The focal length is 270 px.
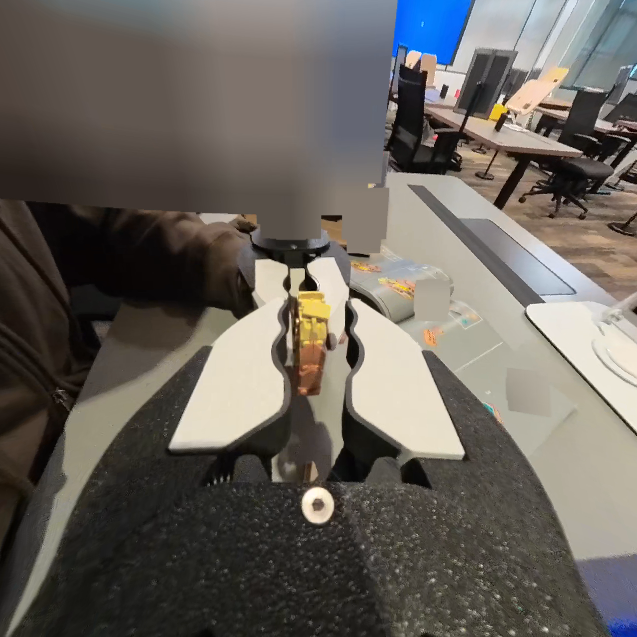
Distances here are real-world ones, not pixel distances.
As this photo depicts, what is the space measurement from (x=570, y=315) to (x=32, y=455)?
0.64 m

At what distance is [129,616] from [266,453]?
0.04 metres

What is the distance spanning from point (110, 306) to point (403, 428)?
1.679ft

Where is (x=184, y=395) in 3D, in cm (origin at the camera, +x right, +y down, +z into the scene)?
(-3.8, 2.2, 7.5)

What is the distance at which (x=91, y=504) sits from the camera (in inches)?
2.06

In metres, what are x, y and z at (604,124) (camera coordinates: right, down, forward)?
(3.589, -2.437, 3.352)

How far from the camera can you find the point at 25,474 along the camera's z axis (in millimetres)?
190

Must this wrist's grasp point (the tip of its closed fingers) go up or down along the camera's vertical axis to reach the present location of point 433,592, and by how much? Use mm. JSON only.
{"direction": "down", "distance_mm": 50}

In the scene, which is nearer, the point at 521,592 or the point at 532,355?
the point at 521,592

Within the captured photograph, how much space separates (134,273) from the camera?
0.33 metres

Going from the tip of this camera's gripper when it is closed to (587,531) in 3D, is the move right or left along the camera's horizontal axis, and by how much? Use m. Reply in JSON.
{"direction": "right", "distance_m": 0.221}

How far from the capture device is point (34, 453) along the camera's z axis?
200 millimetres

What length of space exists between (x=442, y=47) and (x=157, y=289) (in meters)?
6.93

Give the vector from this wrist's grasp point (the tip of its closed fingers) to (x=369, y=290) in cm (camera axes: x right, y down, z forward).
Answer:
(6.7, -2.8, 20.9)

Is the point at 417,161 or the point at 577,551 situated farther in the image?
the point at 417,161

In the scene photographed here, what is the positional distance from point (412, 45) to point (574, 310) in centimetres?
648.0

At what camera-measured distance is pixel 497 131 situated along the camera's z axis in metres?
2.16

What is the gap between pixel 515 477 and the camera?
0.194 ft

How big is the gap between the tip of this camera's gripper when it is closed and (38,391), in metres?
0.23

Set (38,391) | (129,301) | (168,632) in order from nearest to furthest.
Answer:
(168,632), (38,391), (129,301)

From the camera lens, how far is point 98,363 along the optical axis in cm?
27.3

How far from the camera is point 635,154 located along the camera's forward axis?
11.019ft

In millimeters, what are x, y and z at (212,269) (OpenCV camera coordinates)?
(-128, -59, 322)

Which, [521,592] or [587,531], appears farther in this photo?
[587,531]

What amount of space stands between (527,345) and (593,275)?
8.650 feet

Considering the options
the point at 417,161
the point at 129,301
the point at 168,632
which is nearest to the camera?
the point at 168,632

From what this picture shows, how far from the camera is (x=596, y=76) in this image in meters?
4.89
